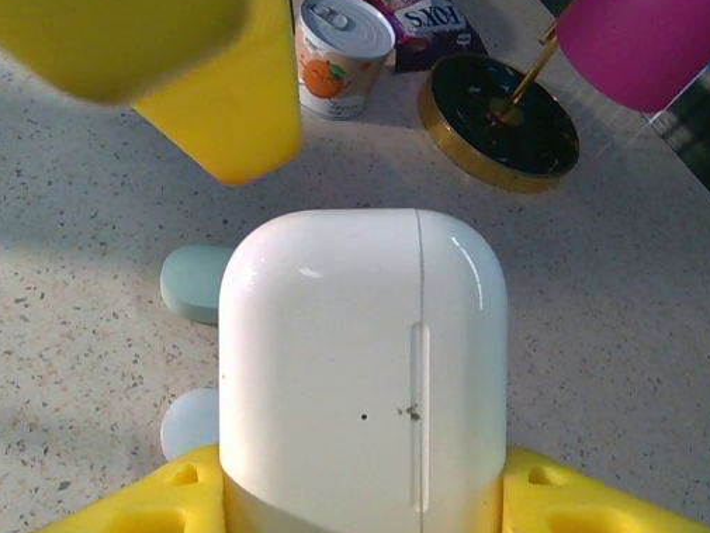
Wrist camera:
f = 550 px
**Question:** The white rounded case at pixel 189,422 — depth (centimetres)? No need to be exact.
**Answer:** 26 cm

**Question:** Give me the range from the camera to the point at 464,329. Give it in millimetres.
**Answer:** 76 mm

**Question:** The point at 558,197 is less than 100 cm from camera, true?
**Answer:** yes

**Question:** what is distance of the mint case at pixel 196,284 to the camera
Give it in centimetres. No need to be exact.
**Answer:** 30 cm

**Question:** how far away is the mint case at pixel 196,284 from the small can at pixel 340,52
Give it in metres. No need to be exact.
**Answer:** 0.20 m

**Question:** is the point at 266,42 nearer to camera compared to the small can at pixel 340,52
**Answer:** yes

